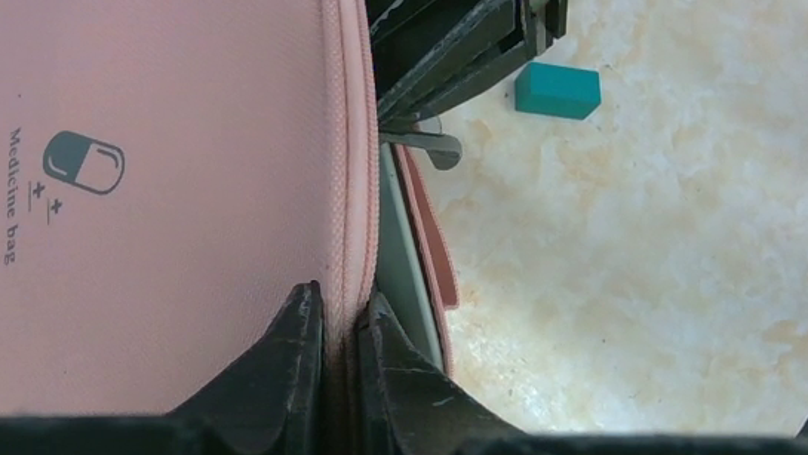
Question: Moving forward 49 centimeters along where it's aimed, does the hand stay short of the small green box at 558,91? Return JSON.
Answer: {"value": false}

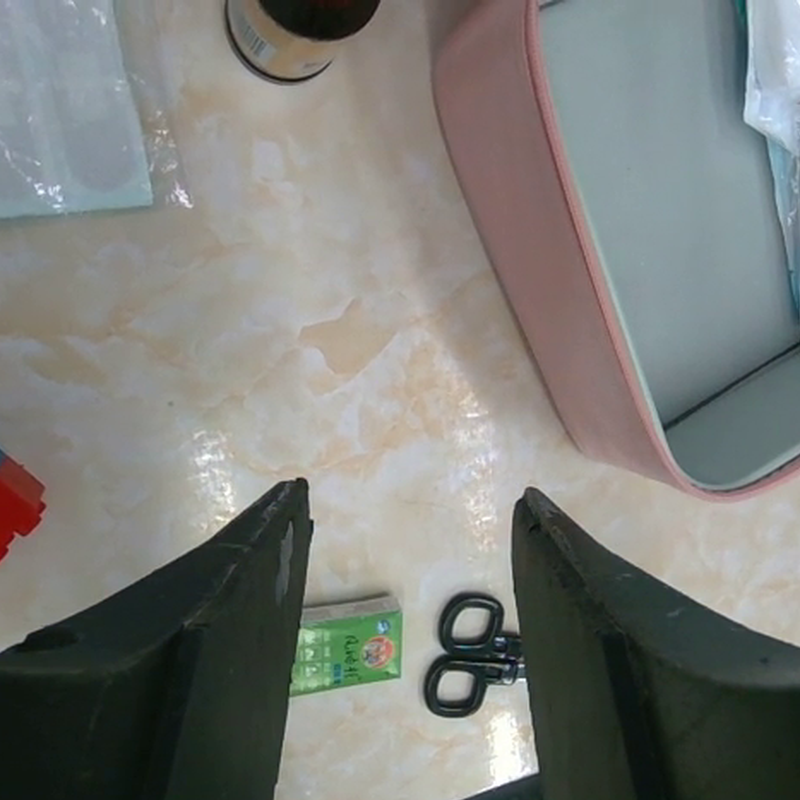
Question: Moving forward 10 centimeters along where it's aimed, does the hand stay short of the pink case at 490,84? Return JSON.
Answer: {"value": true}

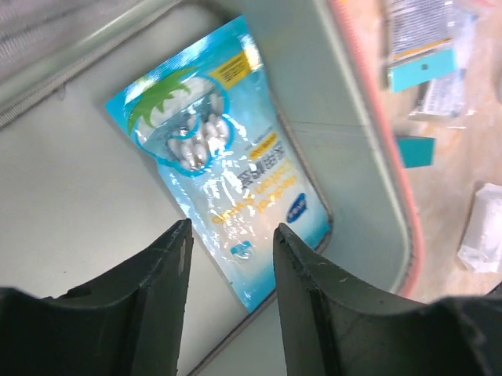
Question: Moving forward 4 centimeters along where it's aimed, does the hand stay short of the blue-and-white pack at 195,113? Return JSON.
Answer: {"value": true}

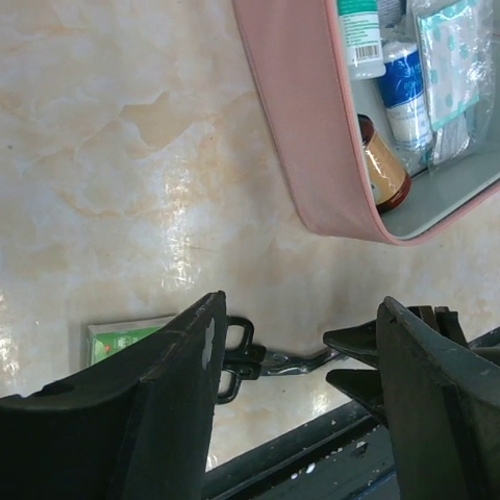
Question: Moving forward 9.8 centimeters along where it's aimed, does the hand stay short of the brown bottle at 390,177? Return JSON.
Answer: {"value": true}

